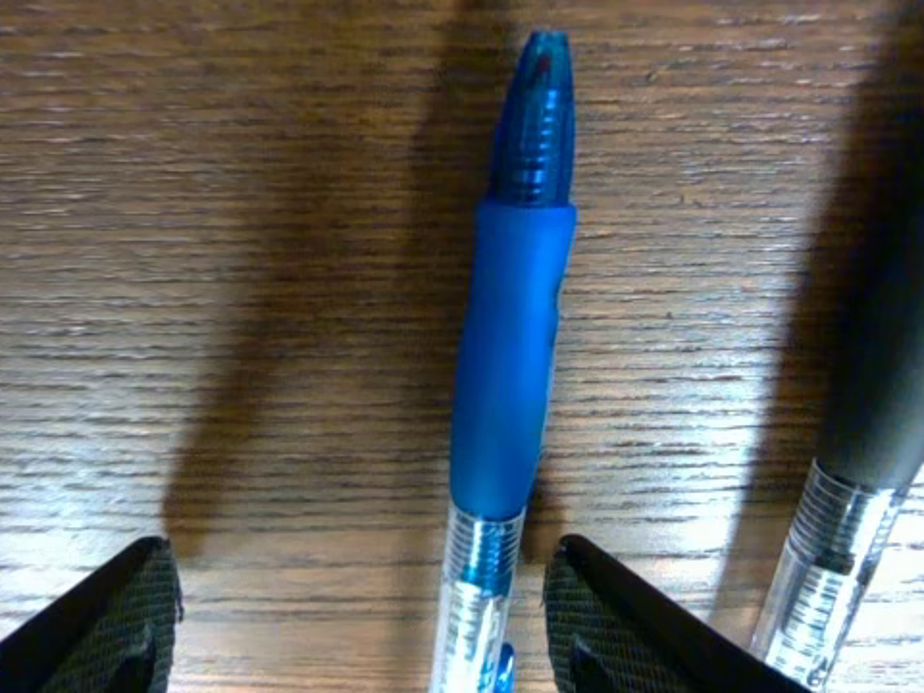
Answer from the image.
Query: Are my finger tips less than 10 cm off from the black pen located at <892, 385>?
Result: yes
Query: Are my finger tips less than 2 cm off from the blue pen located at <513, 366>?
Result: no
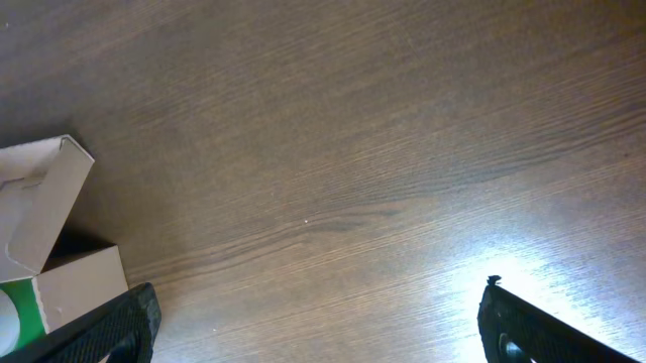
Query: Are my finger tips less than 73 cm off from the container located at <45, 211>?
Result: yes
